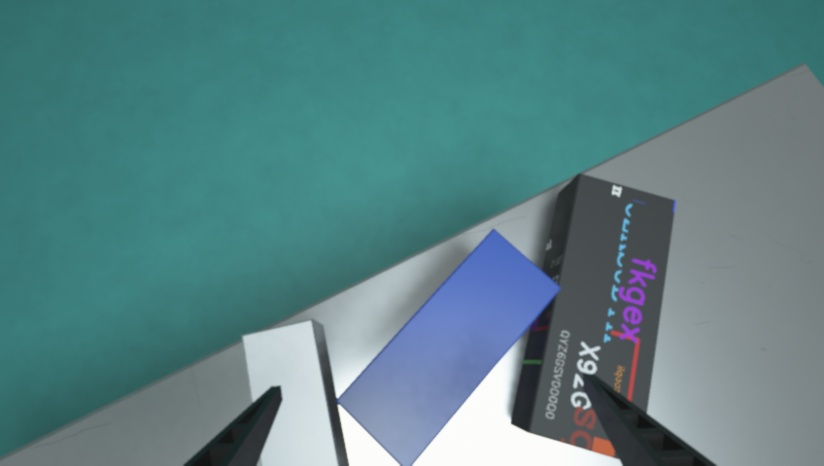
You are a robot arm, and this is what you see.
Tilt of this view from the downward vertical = 15 deg
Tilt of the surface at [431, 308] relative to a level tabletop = 0 deg
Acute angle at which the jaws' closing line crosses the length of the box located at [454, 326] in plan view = 45 deg
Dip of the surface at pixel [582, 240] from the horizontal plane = 0 deg
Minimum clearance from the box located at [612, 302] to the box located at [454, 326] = 0.4 cm
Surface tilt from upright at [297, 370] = 90 deg
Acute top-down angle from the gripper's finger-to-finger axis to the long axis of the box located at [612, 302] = 72 deg
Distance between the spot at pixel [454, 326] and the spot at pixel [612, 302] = 8.1 cm
